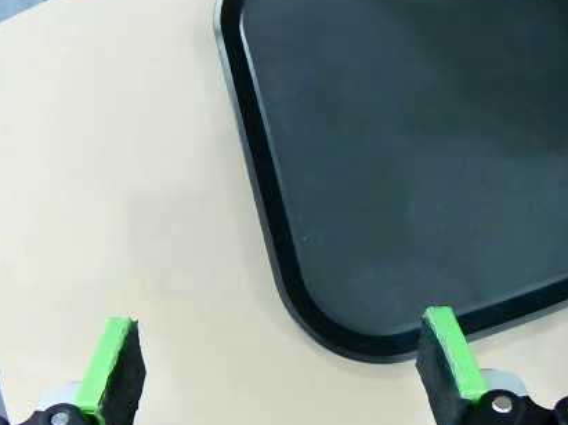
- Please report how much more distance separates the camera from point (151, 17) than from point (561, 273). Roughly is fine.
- 5 centimeters
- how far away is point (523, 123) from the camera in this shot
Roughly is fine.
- 28 centimeters
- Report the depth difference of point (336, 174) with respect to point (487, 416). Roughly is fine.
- 19 centimeters
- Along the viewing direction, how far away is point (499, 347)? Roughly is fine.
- 26 centimeters
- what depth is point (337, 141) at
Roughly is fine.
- 28 centimeters
